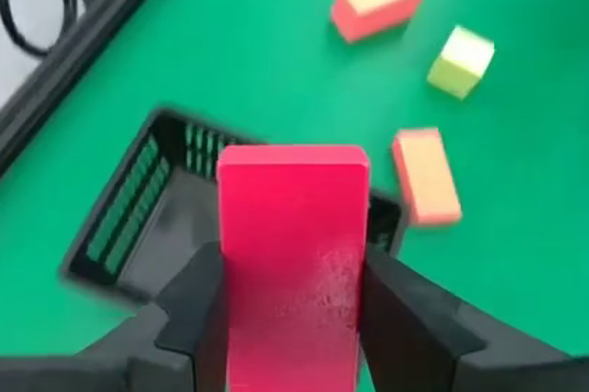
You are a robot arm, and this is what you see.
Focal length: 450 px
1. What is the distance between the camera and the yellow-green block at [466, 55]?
roughly 12.0 inches
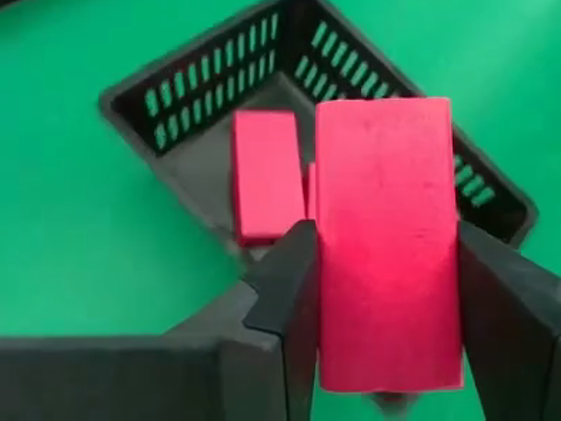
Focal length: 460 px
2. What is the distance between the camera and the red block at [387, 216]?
roughly 3.8 inches
